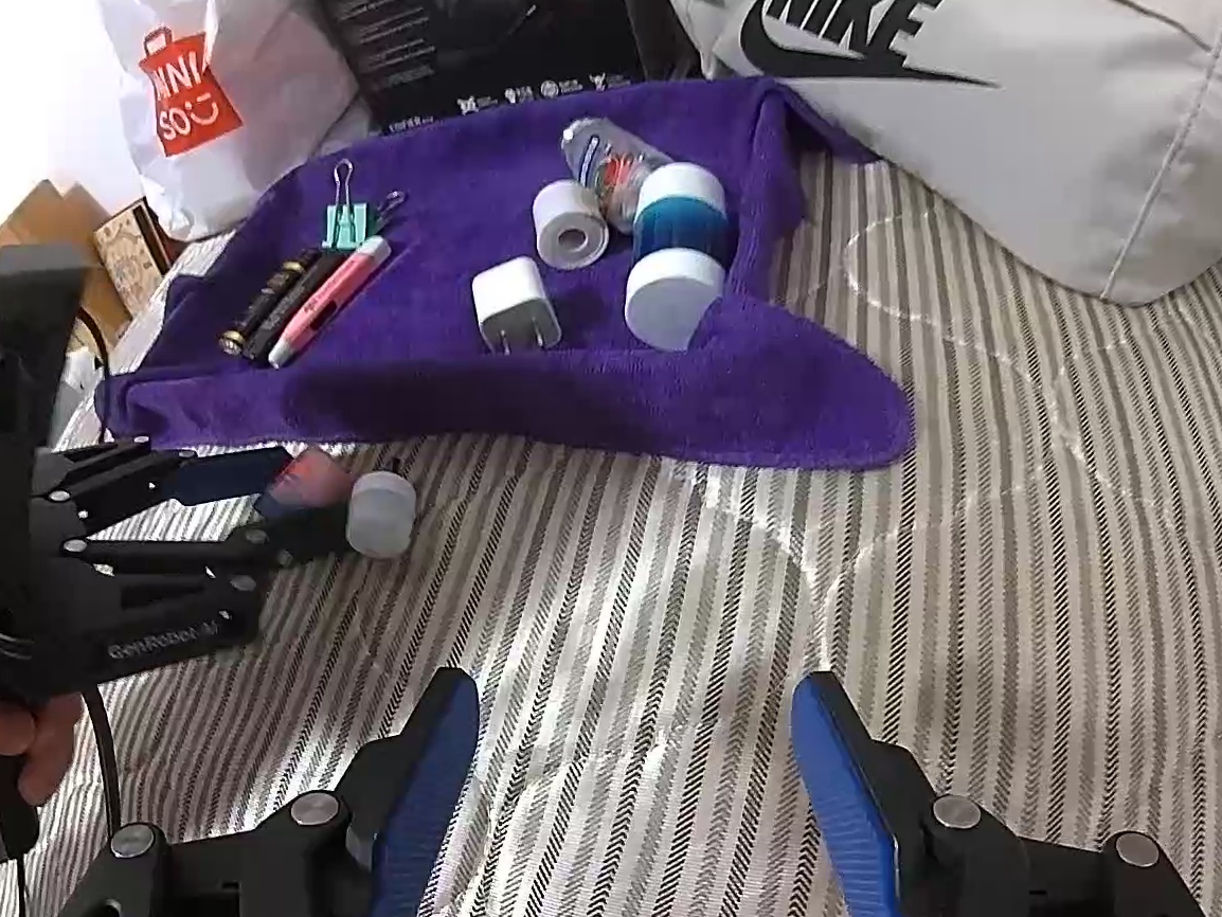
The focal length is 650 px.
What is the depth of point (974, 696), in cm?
14.9
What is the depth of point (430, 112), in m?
0.388
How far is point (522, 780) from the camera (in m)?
0.167
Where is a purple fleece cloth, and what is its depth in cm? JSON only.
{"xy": [760, 390], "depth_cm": 17.9}
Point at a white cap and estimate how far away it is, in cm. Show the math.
Position in the image: (384, 500)
Opposite edges: (377, 559), (385, 471)
Span in pixels = √((385 - 377)² + (559 - 471)²) = 88 px
Physical span ≈ 3.0 cm
Depth = focal length · physical span / span in pixels = 650 · 3.0 / 88 = 22.2 cm
